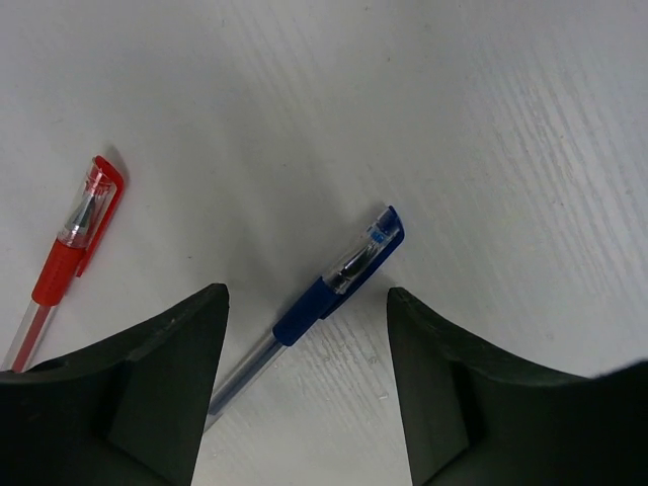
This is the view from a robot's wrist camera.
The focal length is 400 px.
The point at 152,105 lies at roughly 135mm from the camera.
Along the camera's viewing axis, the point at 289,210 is 142mm out.
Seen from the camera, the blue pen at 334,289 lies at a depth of 143mm.
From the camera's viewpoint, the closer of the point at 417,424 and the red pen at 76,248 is the point at 417,424.
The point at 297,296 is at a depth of 152mm.
